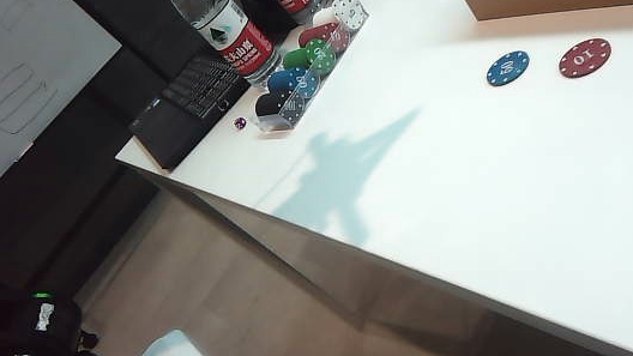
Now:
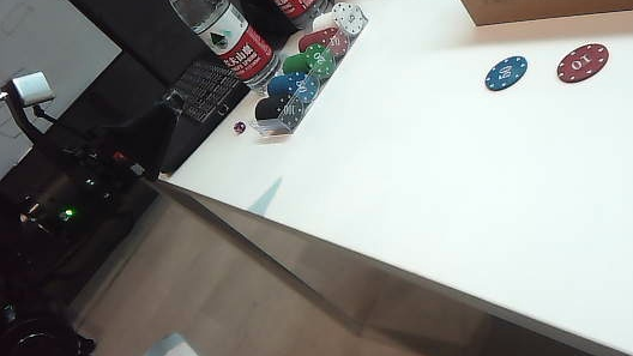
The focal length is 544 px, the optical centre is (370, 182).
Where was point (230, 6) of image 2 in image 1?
[230, 1]
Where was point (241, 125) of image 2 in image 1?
[242, 120]
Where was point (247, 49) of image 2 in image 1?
[247, 45]
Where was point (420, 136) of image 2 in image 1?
[421, 131]
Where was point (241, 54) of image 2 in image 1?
[241, 49]
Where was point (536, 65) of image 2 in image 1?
[538, 60]
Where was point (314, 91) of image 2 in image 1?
[315, 87]
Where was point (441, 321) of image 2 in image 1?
[443, 316]
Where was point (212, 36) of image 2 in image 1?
[212, 31]
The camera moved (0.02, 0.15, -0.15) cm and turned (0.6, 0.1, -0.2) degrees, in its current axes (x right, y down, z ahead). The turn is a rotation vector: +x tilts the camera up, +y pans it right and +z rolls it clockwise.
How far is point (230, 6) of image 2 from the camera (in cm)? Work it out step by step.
Same point in image 1: (230, 1)
Lens distortion: small
Corrected for the turn = (230, 1) rotated by (-0.6, -0.1, 0.2) degrees = (230, 7)
Shift in y = 7 - 6 = 1 px, too small to triangulate
Depth by eye: about 74.4 cm
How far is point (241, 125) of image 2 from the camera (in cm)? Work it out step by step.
Same point in image 1: (242, 120)
Lens distortion: small
Corrected for the turn = (242, 120) rotated by (-0.6, -0.1, 0.2) degrees = (241, 125)
Shift in x = 241 - 241 = 0 px, too small to triangulate
Depth by eye: about 78.3 cm
